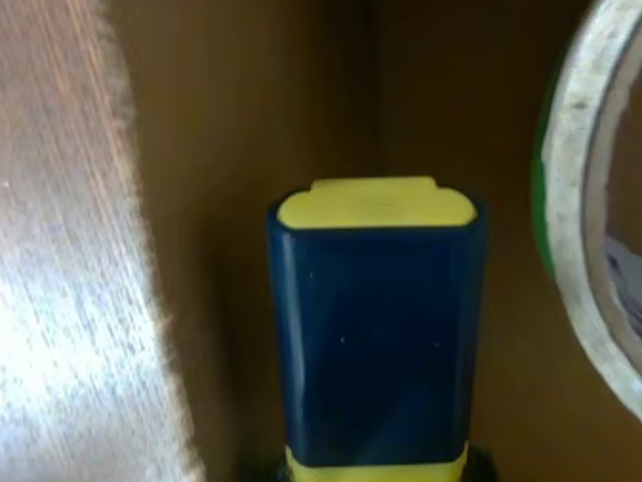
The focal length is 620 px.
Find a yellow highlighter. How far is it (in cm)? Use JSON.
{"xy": [376, 239], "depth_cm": 7.2}
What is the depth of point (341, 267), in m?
0.07
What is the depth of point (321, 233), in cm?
7.3
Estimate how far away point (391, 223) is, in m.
0.07
